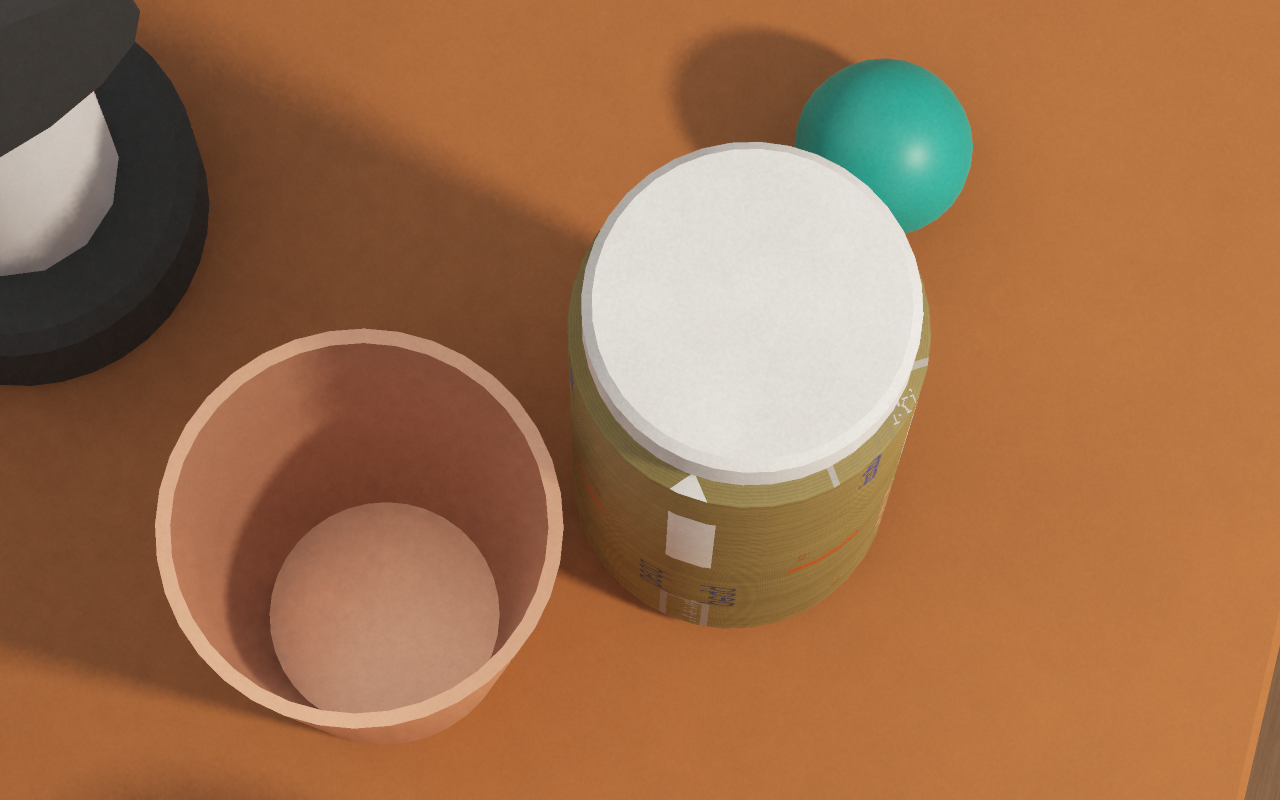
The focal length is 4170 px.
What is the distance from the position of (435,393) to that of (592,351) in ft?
0.264

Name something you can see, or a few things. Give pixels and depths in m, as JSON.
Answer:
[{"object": "cup", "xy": [360, 533], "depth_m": 0.926}, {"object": "jar", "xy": [742, 381], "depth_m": 0.781}]

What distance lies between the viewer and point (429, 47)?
957mm

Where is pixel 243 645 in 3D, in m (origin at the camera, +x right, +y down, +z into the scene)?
(-0.083, 0.052, 0.876)

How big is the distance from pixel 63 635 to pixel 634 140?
0.171 metres

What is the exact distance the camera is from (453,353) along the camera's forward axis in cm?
83.8

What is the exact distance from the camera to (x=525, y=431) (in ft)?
2.736

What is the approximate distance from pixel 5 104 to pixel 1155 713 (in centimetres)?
30.1

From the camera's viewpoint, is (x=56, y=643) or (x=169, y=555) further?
(x=56, y=643)

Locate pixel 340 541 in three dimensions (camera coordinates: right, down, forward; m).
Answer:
(-0.066, 0.031, 0.926)

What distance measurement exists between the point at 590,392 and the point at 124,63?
175 millimetres

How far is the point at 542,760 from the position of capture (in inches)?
36.17

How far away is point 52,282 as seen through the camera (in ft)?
2.976

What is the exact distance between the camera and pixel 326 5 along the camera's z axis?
0.959 metres

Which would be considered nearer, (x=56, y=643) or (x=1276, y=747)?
(x=56, y=643)

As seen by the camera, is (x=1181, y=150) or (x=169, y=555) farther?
(x=1181, y=150)

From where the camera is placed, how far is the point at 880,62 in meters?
0.924

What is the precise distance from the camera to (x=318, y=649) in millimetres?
920
